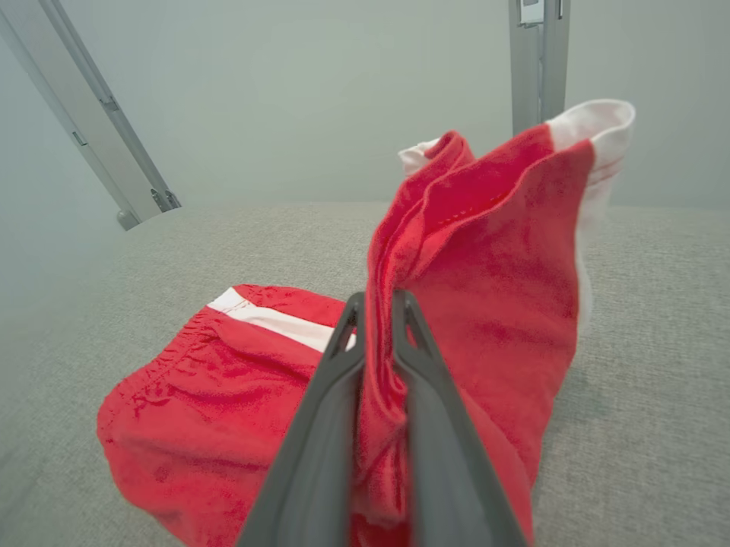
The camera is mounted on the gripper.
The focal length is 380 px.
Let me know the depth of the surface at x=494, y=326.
5.3 inches

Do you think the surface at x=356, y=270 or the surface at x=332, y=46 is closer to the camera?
the surface at x=356, y=270

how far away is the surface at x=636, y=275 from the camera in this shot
8.9 inches

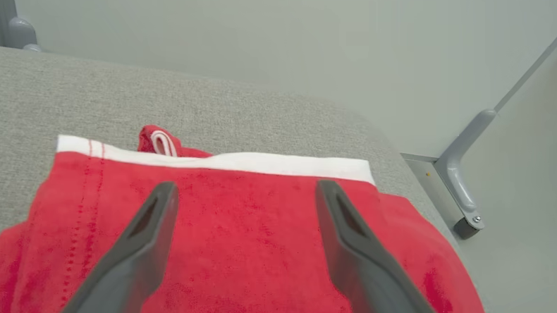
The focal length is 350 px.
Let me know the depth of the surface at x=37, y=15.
18.3 inches

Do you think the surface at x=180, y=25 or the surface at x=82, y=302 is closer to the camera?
the surface at x=82, y=302

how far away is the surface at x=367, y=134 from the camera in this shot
13.8 inches

